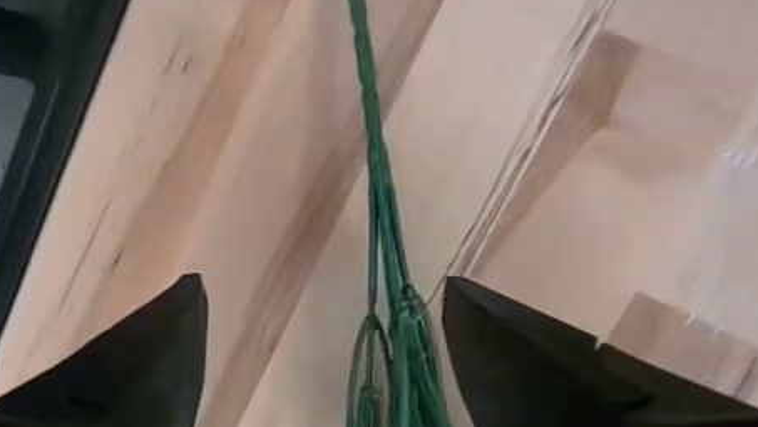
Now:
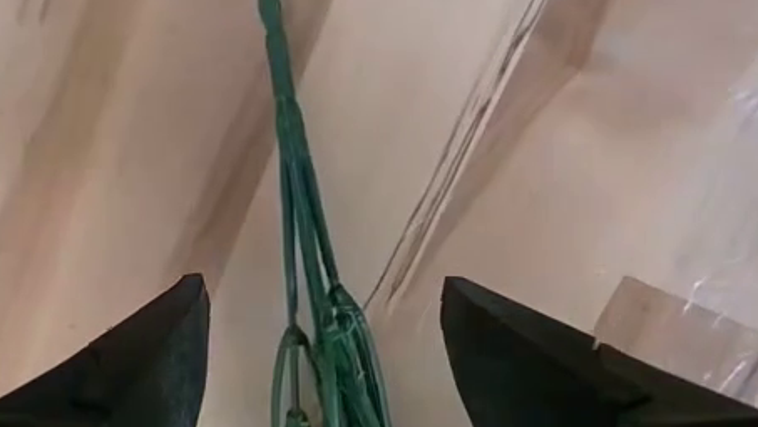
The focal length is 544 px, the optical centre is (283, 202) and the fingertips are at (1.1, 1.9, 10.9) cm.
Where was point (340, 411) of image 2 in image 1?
[408, 383]
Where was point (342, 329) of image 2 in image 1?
[411, 317]
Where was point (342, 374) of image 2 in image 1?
[410, 353]
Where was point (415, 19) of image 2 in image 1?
[475, 84]
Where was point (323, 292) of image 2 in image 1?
[398, 288]
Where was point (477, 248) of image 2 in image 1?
[518, 264]
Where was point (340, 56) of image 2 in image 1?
[415, 111]
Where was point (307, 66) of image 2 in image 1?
[388, 116]
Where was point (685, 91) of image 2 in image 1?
[685, 147]
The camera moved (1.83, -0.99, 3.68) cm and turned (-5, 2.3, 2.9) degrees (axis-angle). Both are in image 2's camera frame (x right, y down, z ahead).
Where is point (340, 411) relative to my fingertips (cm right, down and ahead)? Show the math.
Same point in image 1: (408, 383)
Lens distortion: small
With the camera's turn undone = (408, 383) rotated by (5, -2.3, -2.9) degrees = (390, 325)
Parallax in y = 325 - 411 = -86 px
Pixels from centre = 325 - 202 = 123 px
Depth = (focal length × move down - pixels from centre × move ahead) / parallax = (544 × (-0.99) - 123 × 3.68) / (-86) = (-538.56 - 452.64) / (-86) = -991.2 / (-86) = 11.5 cm
Right of the camera = (x - centre x) × depth / focal length = (340 - 283) × 11.5 / 544 = 1.2 cm
Down from the camera = (y - centre y) × depth / focal length = (411 - 202) × 11.5 / 544 = 4.4 cm
Offset = (right, down, depth) - fingertips = (1.2, 4.4, 11.5) - (1.1, 1.9, 10.9) = (0.1, 2.5, 0.6) cm
Between the fingers? no
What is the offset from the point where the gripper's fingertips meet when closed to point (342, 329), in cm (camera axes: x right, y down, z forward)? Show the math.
Same point in image 1: (411, 317)
Lens distortion: small
With the camera's turn undone = (411, 317) rotated by (5, -2.3, -2.9) degrees = (391, 262)
Parallax in y = 262 - 329 = -67 px
Pixels from centre = 262 - 202 = 60 px
Depth = (focal length × move down - pixels from centre × move ahead) / parallax = (544 × (-0.99) - 60 × 3.68) / (-67) = (-538.56 - 220.8) / (-67) = -759.36 / (-67) = 11.3 cm
Right of the camera = (x - centre x) × depth / focal length = (342 - 283) × 11.3 / 544 = 1.2 cm
Down from the camera = (y - centre y) × depth / focal length = (329 - 202) × 11.3 / 544 = 2.6 cm
Offset = (right, down, depth) - fingertips = (1.2, 2.6, 11.3) - (1.1, 1.9, 10.9) = (0.1, 0.7, 0.4) cm
Between the fingers? yes
